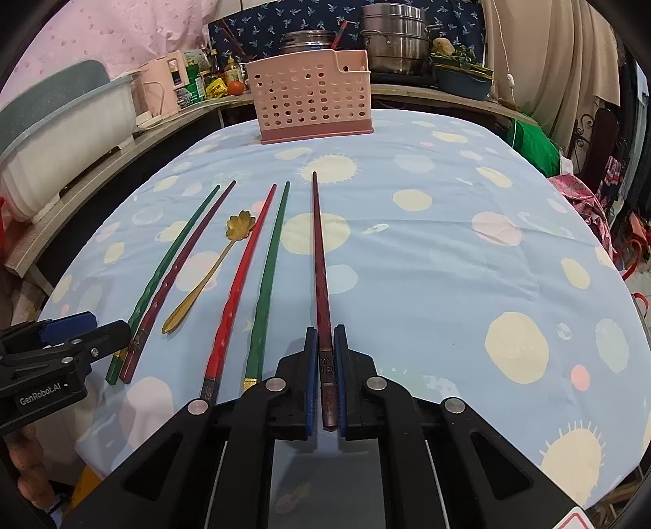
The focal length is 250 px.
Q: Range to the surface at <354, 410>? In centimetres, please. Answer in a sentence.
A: I'd estimate 6.7 cm.
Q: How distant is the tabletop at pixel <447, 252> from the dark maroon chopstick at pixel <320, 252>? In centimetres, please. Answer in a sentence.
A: They're about 9.0 cm apart.
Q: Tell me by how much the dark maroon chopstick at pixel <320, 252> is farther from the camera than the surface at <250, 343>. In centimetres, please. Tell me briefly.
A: Around 4.2 cm deeper.
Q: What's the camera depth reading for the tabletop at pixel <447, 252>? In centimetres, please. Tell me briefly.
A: Roughly 16.3 cm from the viewpoint.
